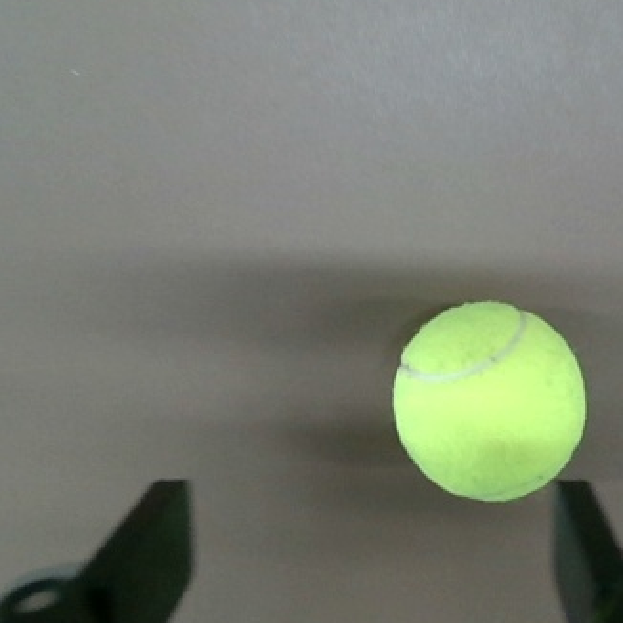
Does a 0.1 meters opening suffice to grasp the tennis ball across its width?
yes
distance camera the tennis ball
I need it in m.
0.222
